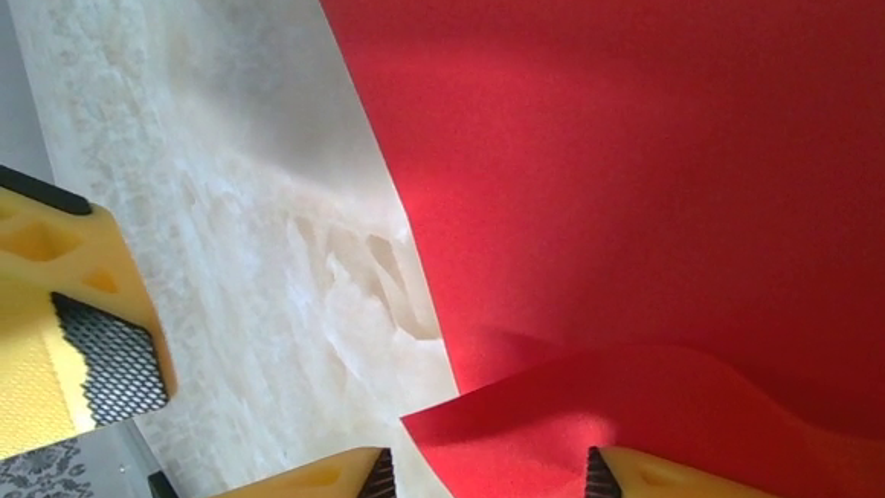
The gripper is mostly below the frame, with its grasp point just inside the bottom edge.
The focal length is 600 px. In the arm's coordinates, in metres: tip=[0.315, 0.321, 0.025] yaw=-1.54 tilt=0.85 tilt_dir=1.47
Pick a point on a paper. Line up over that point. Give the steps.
Paper: at (656, 104)
Where the gripper would land: (546, 442)
Offset right in the image ≈ 0.014 m
Offset up in the image ≈ 0.057 m
Image right, in the arm's axes = (cos(yaw), sin(yaw)) = (cos(-1.54), sin(-1.54)) = (0.031, -1.000)
Image up, in the arm's axes = (-sin(yaw), cos(yaw)) = (1.000, 0.031)
Move = offset right × image right + offset up × image up = 0.014 × (0.031, -1.000) + 0.057 × (1.000, 0.031) = (0.057, -0.012) m
Target = tip + move = (0.315, 0.321) + (0.057, -0.012) = (0.372, 0.309) m
Distance to move = √(0.057² + (-0.012)²) = 0.058 m
Lined up before the move (within 0.02 m)? 0.058 ≥ 0.02, so no
